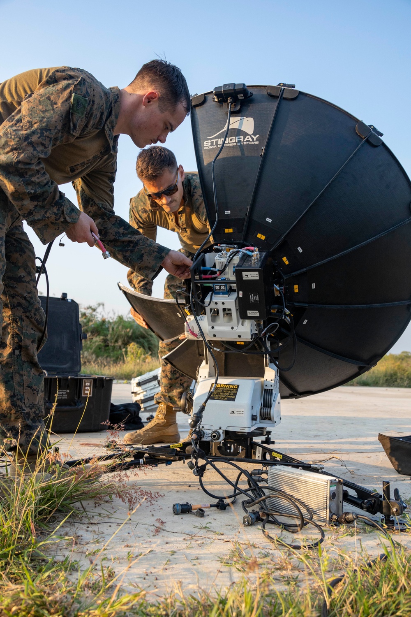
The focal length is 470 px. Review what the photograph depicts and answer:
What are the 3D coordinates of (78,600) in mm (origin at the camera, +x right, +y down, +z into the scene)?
(-377, 863, 1405)

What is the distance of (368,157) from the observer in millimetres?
3041

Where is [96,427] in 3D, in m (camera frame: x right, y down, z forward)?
(-1.21, 1.32, 5.28)

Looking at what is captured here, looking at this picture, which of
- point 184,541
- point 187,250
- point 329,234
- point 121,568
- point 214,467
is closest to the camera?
point 121,568

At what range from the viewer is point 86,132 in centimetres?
262

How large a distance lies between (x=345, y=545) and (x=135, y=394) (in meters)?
4.60

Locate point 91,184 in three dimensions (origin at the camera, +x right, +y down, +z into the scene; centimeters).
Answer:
(-79, -86, 329)

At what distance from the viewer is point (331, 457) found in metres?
3.76

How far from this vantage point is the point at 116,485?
8.65 ft

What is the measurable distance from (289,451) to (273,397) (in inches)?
54.7

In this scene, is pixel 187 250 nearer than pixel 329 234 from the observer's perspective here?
No

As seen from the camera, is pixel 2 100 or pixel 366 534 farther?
pixel 2 100

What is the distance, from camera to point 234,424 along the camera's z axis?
2.77m

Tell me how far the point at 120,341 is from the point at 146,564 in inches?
659

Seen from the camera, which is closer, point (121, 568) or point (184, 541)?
point (121, 568)

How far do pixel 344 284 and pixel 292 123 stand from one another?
111 cm

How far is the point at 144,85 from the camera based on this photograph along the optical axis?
2.82m

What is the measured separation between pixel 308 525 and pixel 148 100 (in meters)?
2.47

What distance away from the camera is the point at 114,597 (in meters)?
1.35

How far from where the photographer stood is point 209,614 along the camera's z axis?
4.27ft

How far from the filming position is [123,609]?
4.38ft

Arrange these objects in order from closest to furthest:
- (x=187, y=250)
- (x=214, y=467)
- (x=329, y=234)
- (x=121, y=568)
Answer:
(x=121, y=568), (x=214, y=467), (x=329, y=234), (x=187, y=250)

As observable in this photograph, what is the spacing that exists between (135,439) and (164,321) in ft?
4.11
